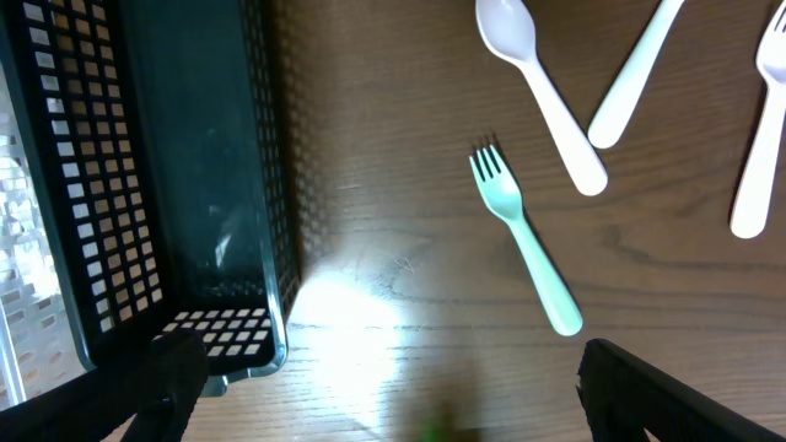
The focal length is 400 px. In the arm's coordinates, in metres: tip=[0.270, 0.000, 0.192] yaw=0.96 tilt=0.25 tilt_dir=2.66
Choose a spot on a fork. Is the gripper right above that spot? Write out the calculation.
Fork: at (498, 186)
Where the gripper would land: (399, 217)
Offset right in the picture ≈ 0.069 m
Offset up in the picture ≈ 0.025 m
Picture right, in the arm's axes = (cos(yaw), sin(yaw)) = (cos(0.96), sin(0.96)) = (0.574, 0.819)
Picture up, in the arm's axes = (-sin(yaw), cos(yaw)) = (-0.819, 0.574)
Move = offset right × picture right + offset up × picture up = 0.069 × (0.574, 0.819) + 0.025 × (-0.819, 0.574) = (0.019, 0.071) m
Goal = tip + move = (0.270, 0.000) + (0.019, 0.071) = (0.289, 0.071) m
Distance to move = √(0.019² + 0.071²) = 0.073 m
Lined up (within 0.02 m)? 0.073 ≥ 0.02, so no
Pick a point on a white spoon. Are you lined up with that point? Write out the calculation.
White spoon: at (506, 25)
Where the gripper would land: (399, 217)
Offset right in the picture ≈ 0.068 m
Offset up in the picture ≈ 0.132 m
Picture right, in the arm's axes = (cos(yaw), sin(yaw)) = (cos(0.96), sin(0.96)) = (0.574, 0.819)
Picture up, in the arm's axes = (-sin(yaw), cos(yaw)) = (-0.819, 0.574)
Move = offset right × picture right + offset up × picture up = 0.068 × (0.574, 0.819) + 0.132 × (-0.819, 0.574) = (-0.069, 0.131) m
Goal = tip + move = (0.270, 0.000) + (-0.069, 0.131) = (0.201, 0.131) m
Distance to move = √((-0.069)² + 0.131²) = 0.148 m
Lined up (within 0.02 m)? 0.148 ≥ 0.02, so no
